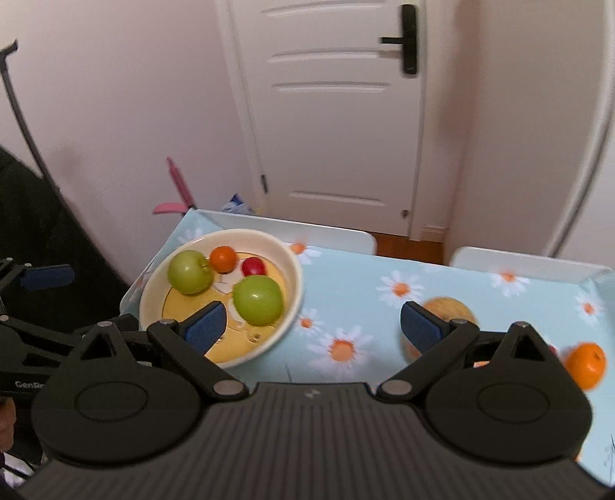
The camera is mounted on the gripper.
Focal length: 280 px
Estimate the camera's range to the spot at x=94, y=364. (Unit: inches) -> roughly 2.1in
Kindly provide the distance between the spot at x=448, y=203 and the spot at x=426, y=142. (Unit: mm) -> roughly 327mm
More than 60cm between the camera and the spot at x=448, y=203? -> yes
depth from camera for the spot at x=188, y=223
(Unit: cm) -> roughly 39.1cm
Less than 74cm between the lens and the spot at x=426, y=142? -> no
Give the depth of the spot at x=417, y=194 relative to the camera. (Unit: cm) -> roughly 124.8cm
